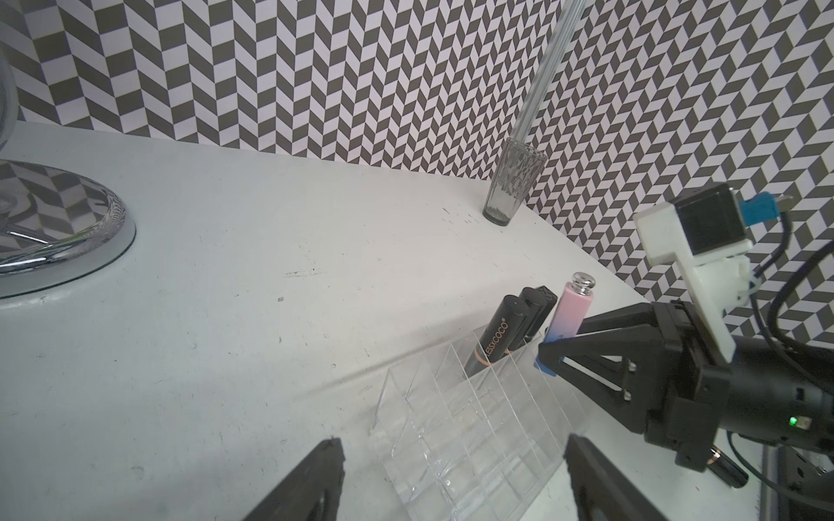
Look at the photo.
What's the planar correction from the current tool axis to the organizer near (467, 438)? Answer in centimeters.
right: 2.1cm / down: 12.5cm

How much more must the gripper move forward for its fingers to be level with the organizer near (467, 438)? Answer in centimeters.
around 9.2cm

